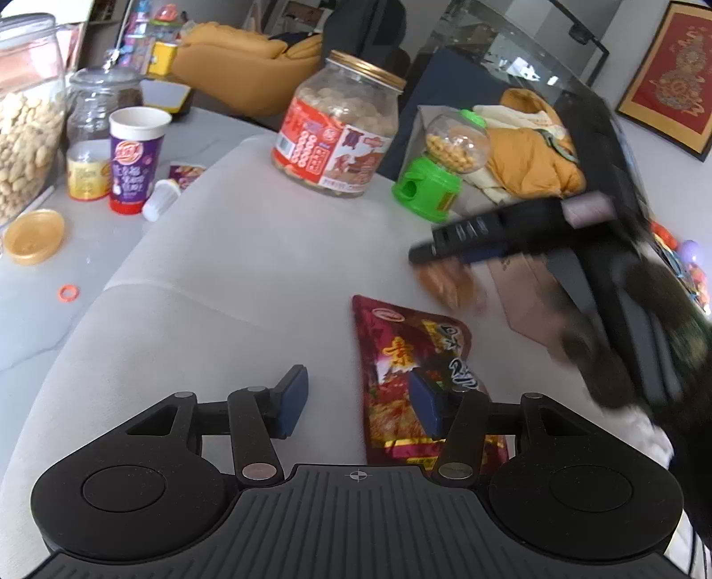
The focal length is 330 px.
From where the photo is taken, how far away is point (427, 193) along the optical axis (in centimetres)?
39.6

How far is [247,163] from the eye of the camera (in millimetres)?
313

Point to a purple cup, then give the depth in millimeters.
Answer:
(134, 161), 303 millimeters

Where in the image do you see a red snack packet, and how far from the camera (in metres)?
(400, 347), 0.188 metres

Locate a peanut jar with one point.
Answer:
(22,134)

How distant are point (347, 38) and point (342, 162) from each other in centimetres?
111.0

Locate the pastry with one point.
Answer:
(445, 284)

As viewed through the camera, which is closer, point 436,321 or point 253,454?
point 253,454

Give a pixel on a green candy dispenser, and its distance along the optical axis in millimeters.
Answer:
(438, 177), 389 millimeters

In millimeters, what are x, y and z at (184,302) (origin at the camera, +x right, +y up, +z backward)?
(-95, -4, -166)

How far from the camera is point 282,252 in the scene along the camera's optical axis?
0.23 meters

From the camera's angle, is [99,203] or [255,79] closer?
[99,203]

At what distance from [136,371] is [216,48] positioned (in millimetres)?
1493

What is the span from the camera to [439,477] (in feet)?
0.20

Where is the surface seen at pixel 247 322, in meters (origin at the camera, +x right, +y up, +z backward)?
(-0.061, -0.015, -0.177)

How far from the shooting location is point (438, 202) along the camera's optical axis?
0.40 metres

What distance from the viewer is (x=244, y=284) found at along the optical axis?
0.645 ft

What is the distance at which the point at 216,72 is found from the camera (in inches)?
43.82

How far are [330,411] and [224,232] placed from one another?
0.14 metres

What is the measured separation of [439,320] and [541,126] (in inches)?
50.65

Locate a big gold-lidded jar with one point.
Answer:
(338, 134)

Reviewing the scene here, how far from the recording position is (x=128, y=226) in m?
0.34

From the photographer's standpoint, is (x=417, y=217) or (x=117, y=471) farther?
(x=417, y=217)
